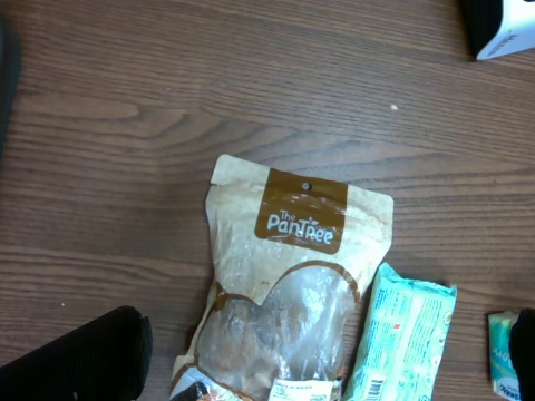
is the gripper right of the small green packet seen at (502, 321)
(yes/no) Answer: no
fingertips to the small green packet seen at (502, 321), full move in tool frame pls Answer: right by 0.170 m, down by 0.174 m and forward by 0.180 m
